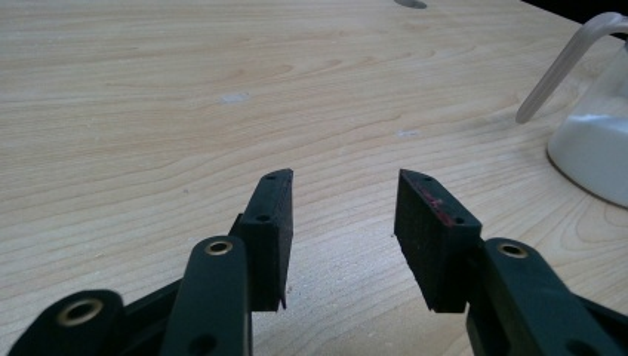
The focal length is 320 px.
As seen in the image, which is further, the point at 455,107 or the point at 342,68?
the point at 342,68

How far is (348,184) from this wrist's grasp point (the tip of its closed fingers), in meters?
0.071

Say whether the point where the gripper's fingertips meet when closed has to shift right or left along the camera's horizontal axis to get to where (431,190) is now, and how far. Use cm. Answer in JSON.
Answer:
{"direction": "right", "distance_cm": 2.2}

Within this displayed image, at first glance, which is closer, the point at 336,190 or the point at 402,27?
the point at 336,190

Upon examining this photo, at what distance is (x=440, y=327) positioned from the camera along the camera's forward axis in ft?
0.430

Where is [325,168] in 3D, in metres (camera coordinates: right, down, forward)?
(0.006, -0.006, 0.191)

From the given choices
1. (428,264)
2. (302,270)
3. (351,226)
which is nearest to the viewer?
(428,264)

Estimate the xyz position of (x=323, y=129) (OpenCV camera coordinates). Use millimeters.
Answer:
(6, -33, 218)

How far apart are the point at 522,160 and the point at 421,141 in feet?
0.231

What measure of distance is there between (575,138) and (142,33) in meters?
0.351

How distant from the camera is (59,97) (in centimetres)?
20.9

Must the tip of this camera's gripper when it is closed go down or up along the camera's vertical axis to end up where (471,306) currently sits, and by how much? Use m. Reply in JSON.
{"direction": "down", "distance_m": 0.021}

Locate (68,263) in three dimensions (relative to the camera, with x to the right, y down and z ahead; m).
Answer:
(-0.101, 0.035, 0.132)

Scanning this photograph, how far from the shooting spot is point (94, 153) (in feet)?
0.582

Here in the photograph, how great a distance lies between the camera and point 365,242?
15.7cm

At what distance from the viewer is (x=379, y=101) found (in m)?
0.255

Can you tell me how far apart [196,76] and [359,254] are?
0.188 meters

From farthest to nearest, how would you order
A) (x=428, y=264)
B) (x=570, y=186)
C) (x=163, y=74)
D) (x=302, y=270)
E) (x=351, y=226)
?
(x=163, y=74) > (x=570, y=186) > (x=351, y=226) > (x=302, y=270) > (x=428, y=264)

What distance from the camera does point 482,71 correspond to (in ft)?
1.048

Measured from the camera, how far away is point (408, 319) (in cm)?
13.2

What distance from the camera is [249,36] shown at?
31.5 cm

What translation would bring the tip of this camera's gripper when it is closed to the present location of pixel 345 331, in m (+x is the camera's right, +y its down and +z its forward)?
(0.003, 0.052, 0.012)

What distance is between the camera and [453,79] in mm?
301

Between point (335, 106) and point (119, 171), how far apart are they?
149 millimetres

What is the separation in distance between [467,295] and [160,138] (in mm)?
182

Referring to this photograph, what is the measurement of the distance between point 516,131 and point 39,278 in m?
0.301

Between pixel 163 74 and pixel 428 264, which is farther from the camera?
pixel 163 74
